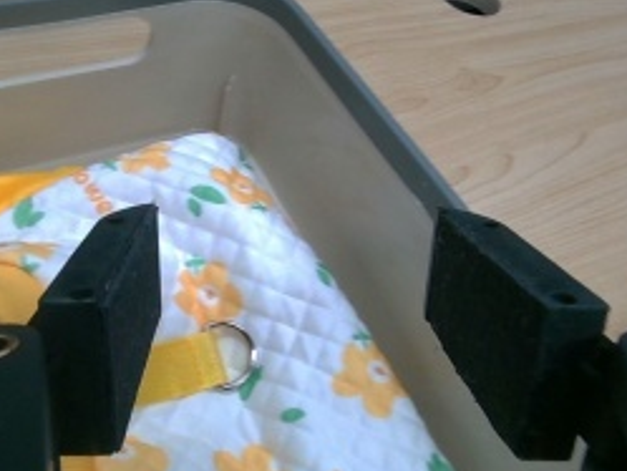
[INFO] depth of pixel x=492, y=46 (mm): 406
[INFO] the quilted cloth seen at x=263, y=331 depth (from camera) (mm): 206
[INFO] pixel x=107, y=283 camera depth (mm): 73
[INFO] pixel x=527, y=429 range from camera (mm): 81
